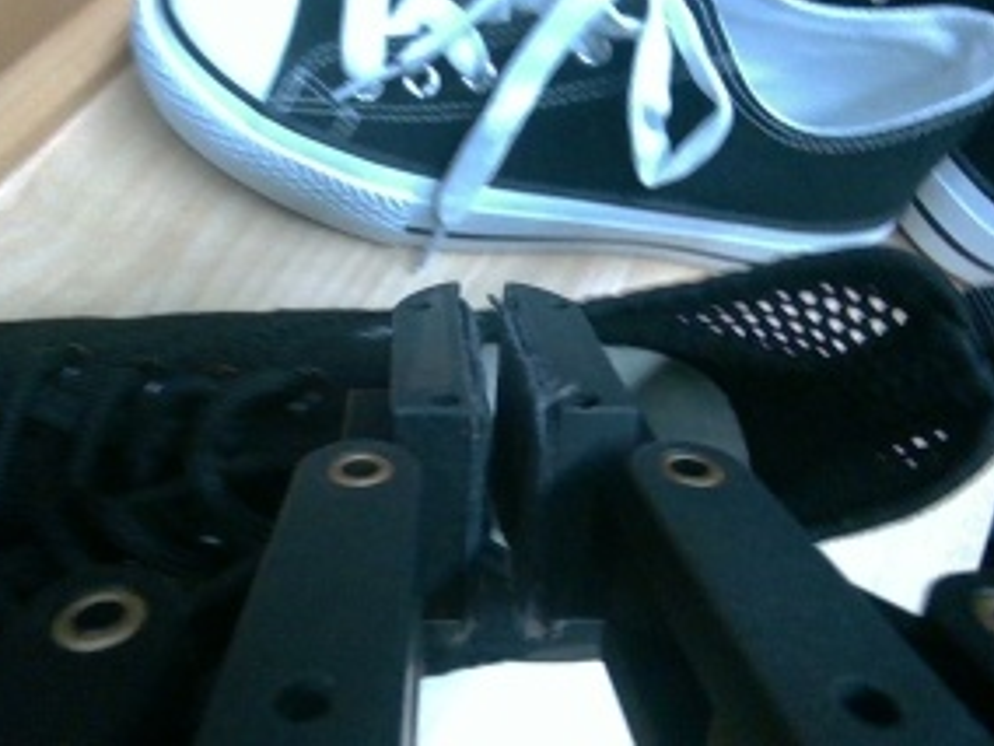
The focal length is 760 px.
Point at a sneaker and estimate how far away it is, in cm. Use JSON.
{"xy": [575, 92], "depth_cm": 20.9}
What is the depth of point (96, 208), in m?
0.234
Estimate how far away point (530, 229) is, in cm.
23.3
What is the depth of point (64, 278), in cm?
22.4
